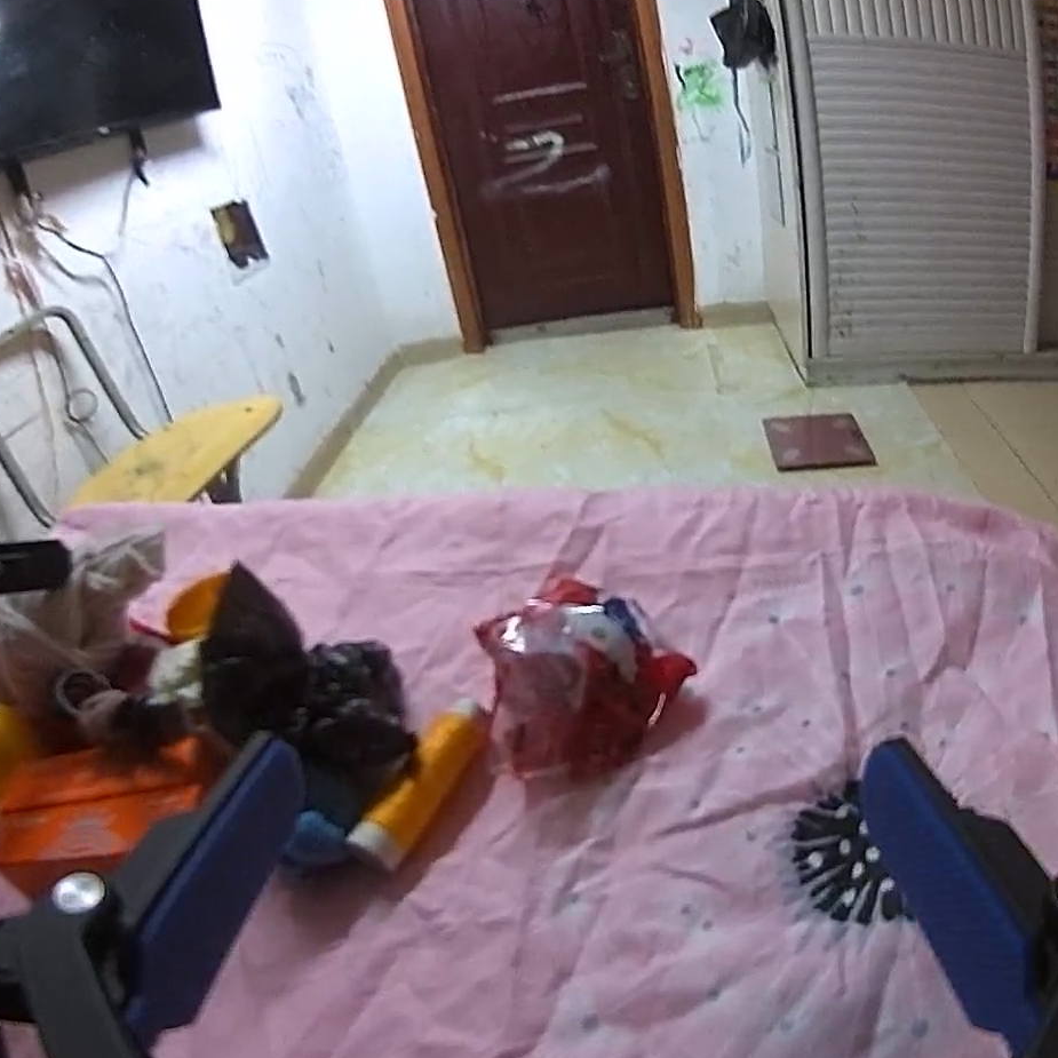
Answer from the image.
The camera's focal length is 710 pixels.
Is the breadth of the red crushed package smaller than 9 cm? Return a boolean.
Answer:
true
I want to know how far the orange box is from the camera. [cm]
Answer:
17.1 cm
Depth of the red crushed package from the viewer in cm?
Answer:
19.2 cm
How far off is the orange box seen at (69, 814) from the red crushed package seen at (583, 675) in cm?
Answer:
17.4 cm
